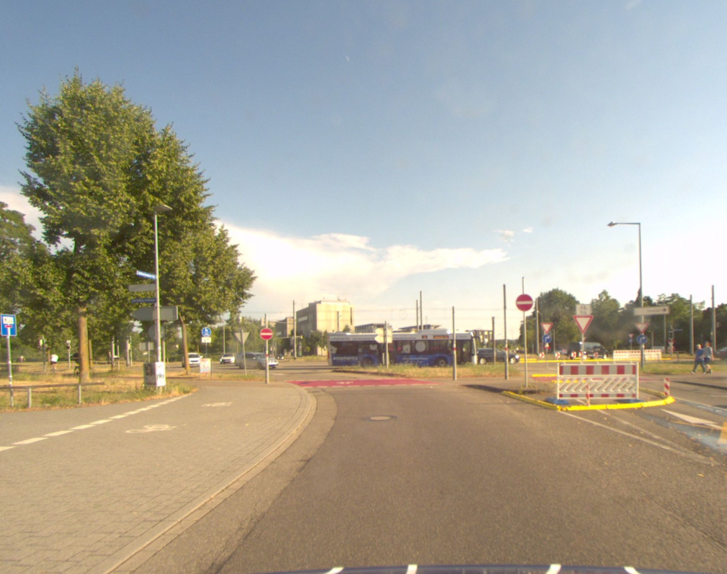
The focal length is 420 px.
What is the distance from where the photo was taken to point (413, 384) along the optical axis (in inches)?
743

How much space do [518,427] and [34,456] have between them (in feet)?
28.6

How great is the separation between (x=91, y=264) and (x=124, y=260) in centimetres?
401

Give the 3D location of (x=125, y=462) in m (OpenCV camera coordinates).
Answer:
(-3.64, 2.74, 6.69)

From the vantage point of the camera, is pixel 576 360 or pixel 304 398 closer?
pixel 304 398

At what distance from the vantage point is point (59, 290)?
54.1 feet

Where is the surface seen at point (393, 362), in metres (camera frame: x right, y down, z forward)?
(2.35, 5.48, 30.10)

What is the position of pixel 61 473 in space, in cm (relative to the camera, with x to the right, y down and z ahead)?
(-427, 269, 627)

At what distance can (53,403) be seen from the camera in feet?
45.4

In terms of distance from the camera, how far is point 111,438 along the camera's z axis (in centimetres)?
865

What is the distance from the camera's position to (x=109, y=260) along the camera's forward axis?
712 inches

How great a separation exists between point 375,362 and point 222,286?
1248 cm

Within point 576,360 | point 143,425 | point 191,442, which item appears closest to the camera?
point 191,442

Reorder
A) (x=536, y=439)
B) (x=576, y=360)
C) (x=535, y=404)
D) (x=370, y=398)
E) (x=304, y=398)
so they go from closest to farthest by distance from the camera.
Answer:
(x=536, y=439)
(x=535, y=404)
(x=370, y=398)
(x=304, y=398)
(x=576, y=360)

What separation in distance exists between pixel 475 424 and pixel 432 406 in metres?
3.50

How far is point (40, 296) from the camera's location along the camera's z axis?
15.7 m

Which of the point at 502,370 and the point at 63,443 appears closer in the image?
the point at 63,443

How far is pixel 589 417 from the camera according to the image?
9.26 meters

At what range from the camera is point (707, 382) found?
16882mm

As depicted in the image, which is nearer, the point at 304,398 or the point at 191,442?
the point at 191,442

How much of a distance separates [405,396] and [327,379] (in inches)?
425

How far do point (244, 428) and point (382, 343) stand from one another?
20385 mm

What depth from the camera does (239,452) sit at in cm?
708
